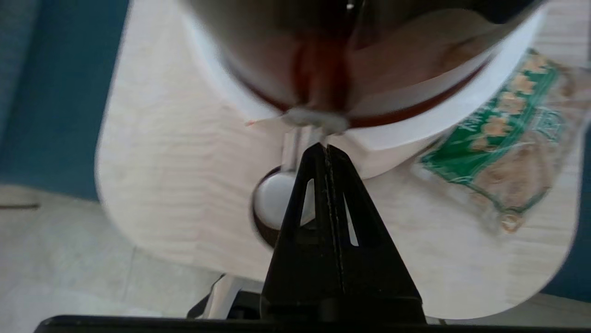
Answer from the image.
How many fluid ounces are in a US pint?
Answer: There are 16 US fluid ounces in a US pint.
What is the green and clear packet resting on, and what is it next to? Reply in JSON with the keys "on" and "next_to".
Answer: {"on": "pale tabletop", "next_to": "white round base of the shiny container"}
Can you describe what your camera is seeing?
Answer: A black gripper reaches toward a shiny container in a white round base on a pale wood-patterned tabletop, with a green and clear packet to the right and a round white object with a handle below.
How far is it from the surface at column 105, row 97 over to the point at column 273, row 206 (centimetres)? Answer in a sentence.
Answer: It comes to 86.2 cm.
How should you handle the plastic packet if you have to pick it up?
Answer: Grip it gently to avoid tearing it.
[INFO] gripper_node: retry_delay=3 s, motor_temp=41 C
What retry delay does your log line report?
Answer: 3 s
